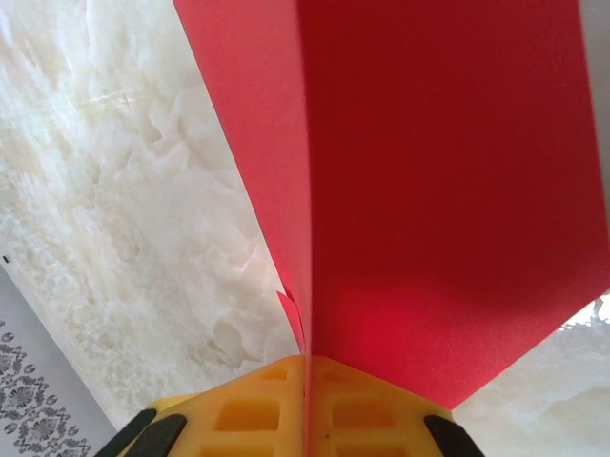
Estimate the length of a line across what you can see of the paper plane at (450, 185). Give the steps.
Actual size ≈ 9.4 cm
Opposite edges: (255, 211), (598, 166)
Size in pixels = √((598 − 255)² + (211 − 166)²) = 346 px
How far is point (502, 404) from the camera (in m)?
0.103
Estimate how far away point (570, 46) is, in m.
0.063
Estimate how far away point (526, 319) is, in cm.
8.8
